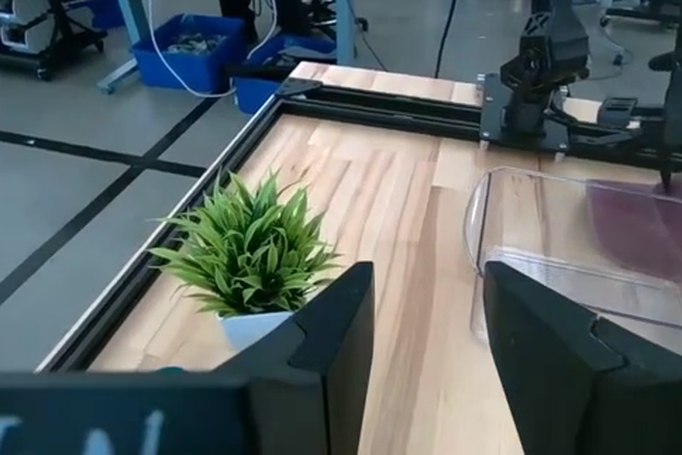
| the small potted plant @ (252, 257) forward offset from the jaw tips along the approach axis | 19 cm. |
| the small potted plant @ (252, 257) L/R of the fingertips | Left. |
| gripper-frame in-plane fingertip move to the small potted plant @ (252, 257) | Left: 11 cm, down: 9 cm. |
